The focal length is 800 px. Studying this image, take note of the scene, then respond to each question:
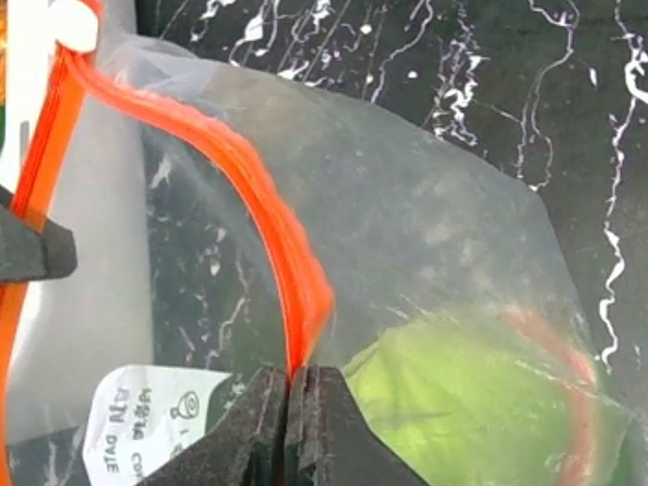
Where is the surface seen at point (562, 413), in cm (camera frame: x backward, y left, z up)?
(-35.1, -10.6, -7.6)

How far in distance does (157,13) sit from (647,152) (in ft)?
1.137

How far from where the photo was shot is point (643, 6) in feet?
1.422

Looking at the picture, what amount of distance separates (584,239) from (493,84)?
0.350 ft

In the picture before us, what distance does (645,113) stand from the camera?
1.347 feet

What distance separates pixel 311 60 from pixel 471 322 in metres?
0.218

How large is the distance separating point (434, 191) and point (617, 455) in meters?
0.157

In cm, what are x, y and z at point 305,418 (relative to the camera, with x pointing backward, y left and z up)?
(-11.6, 0.3, -2.6)

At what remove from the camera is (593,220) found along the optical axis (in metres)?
0.401

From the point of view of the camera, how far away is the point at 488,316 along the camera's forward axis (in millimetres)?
373

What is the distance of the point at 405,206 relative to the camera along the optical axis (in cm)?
41.3

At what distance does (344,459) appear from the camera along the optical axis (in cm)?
9.7

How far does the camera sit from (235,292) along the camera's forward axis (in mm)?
434

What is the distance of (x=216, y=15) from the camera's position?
0.550m

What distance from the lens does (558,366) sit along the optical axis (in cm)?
36.8

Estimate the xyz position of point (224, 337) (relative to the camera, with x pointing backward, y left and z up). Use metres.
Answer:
(-0.430, 0.053, -0.051)
